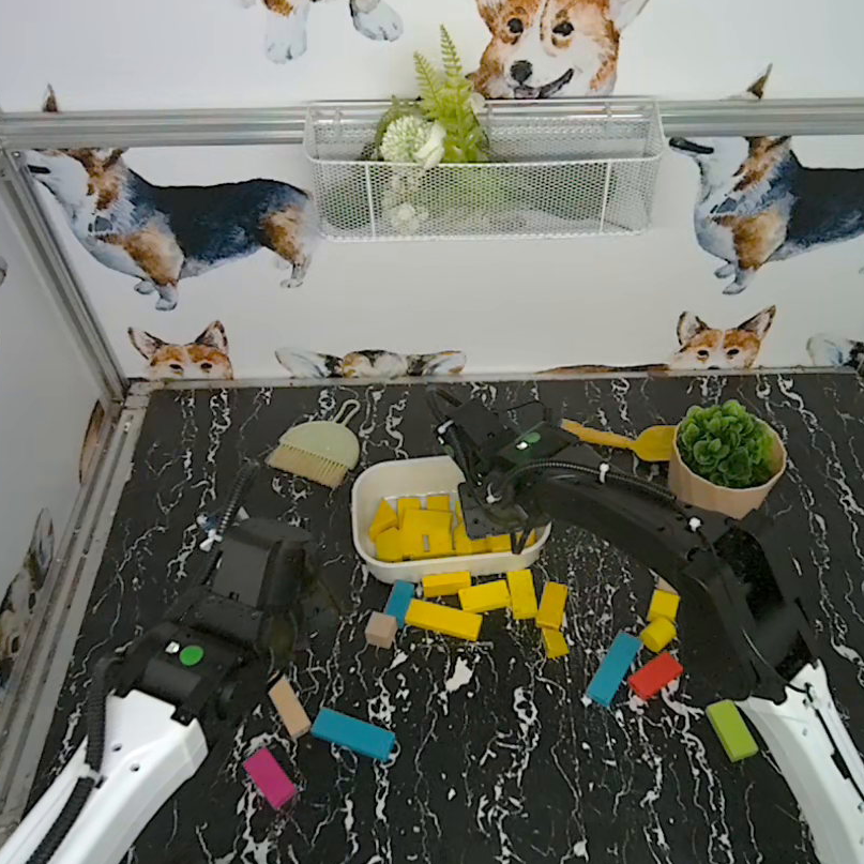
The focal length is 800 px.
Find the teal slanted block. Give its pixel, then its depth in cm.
(611, 667), 92.9 cm
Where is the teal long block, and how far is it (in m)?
(360, 736), 0.880 m
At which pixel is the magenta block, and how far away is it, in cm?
(262, 768), 86.1 cm
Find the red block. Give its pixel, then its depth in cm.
(652, 679), 92.7 cm
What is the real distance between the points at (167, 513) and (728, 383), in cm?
84.8
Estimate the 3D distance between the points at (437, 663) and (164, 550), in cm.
39.9
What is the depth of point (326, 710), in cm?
90.0
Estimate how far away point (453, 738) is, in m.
0.89
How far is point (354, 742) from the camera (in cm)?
87.7
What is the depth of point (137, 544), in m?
1.06
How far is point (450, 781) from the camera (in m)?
0.86
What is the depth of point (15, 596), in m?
0.99
